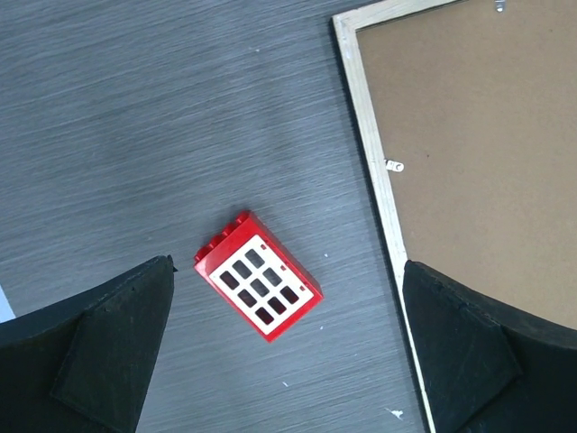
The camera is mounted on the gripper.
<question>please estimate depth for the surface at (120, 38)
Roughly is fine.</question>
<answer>Approx. 316mm</answer>
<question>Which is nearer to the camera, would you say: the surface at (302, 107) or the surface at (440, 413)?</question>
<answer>The surface at (440, 413)</answer>
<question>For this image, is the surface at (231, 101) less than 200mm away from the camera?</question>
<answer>No</answer>
